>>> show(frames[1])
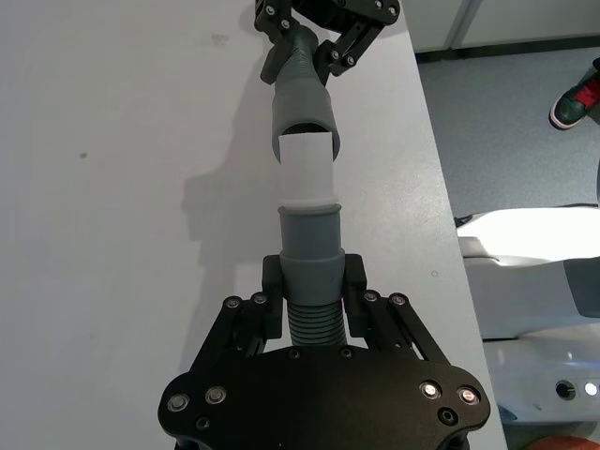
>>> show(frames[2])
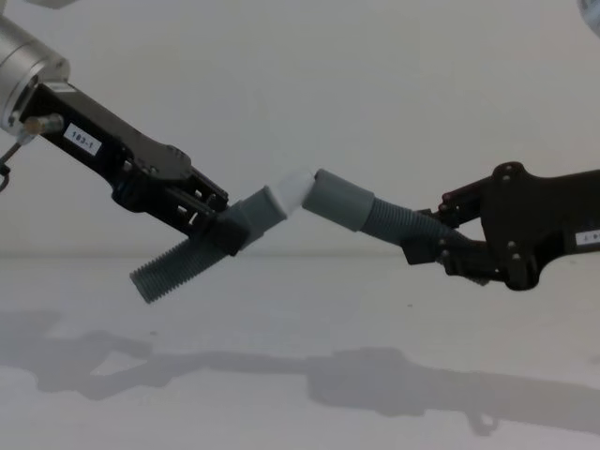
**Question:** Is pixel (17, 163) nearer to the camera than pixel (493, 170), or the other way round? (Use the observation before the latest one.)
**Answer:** pixel (17, 163)

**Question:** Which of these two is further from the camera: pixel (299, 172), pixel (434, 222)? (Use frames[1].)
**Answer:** pixel (434, 222)

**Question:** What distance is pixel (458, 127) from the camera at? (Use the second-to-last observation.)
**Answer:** approx. 1175 mm

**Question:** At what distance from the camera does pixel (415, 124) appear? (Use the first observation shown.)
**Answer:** approx. 337 mm

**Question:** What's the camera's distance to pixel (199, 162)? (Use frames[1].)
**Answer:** approx. 314 mm

